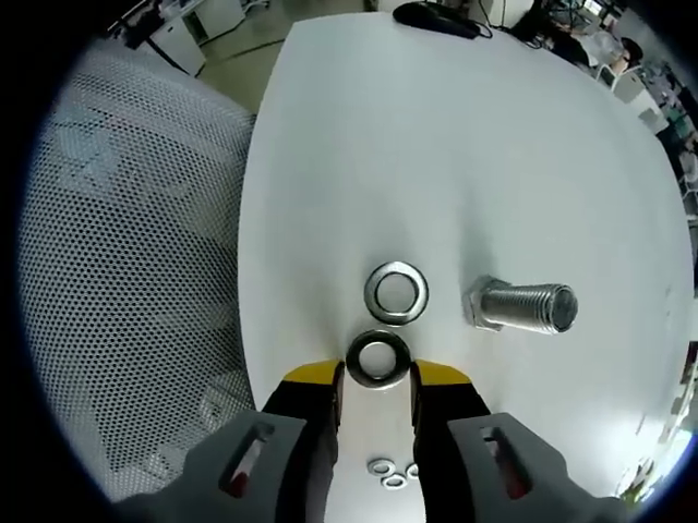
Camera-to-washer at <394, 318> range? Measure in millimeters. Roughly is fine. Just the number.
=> 124
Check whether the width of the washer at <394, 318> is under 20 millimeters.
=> Nope.
